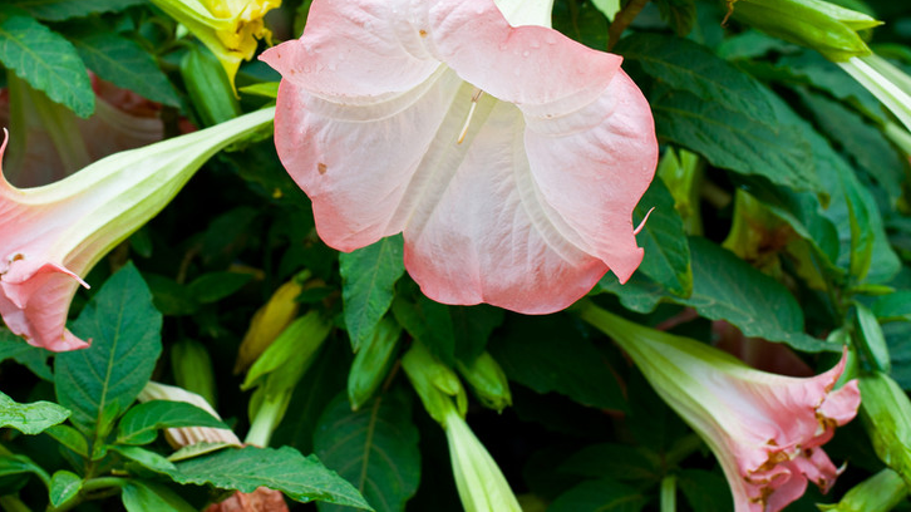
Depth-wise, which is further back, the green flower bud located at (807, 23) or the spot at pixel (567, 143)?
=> green flower bud located at (807, 23)
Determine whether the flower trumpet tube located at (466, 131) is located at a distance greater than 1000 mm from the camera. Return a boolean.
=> False
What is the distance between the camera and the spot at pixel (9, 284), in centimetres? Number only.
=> 54.0
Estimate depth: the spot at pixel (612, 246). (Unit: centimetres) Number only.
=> 49.7
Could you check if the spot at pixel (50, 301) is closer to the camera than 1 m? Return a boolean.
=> True
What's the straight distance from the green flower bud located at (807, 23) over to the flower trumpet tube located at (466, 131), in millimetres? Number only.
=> 153
